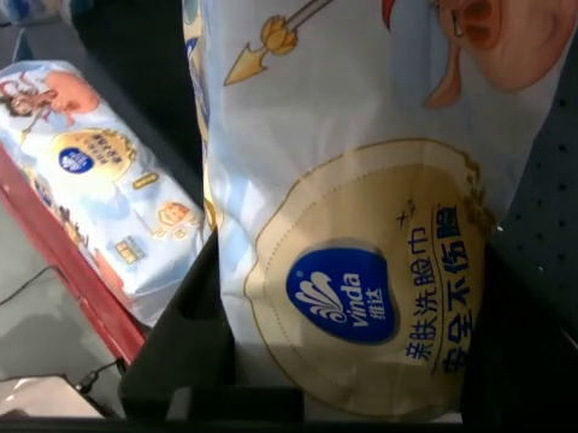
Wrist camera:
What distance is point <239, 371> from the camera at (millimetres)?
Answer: ~78mm.
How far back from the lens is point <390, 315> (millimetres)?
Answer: ~70mm.
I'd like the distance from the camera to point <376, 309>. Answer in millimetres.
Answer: ~69mm.
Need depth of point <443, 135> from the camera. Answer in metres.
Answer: ~0.067m.
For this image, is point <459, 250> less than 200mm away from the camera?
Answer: Yes.
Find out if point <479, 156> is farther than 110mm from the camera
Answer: No.
